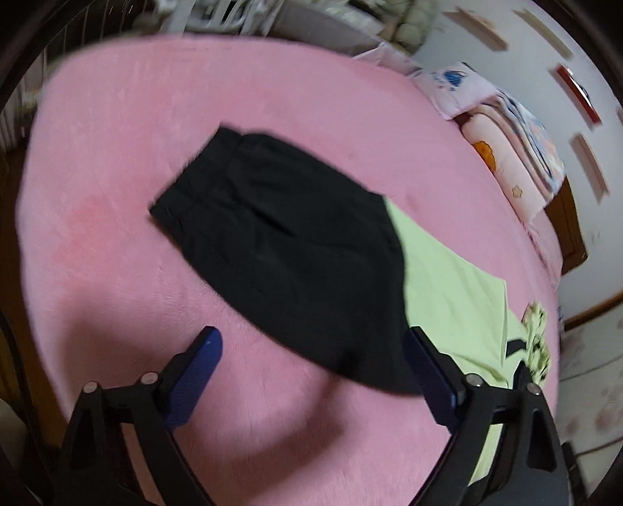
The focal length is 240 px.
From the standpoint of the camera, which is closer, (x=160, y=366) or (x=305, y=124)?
(x=160, y=366)

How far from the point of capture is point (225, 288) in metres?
0.14

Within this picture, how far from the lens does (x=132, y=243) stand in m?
0.12

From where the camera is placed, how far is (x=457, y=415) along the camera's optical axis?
5.3cm

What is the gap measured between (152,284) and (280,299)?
0.08 meters

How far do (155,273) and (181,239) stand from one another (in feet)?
0.09

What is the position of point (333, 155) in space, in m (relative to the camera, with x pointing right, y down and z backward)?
(0.027, -0.128, -0.262)

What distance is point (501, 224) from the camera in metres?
0.59

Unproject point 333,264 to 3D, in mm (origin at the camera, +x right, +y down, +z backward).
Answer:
(17, 1, -175)

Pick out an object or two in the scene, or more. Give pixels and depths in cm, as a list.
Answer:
- spread sleeve (288, 249): 16.6 cm

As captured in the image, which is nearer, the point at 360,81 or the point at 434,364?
the point at 434,364

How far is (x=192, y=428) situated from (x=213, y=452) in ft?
0.06

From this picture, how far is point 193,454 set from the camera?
9.3 centimetres

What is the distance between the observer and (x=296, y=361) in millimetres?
147

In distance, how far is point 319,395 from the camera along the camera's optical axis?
14.3 cm

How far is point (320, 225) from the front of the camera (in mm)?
187

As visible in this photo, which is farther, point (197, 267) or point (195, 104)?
point (195, 104)

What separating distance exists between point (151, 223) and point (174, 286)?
4.9cm
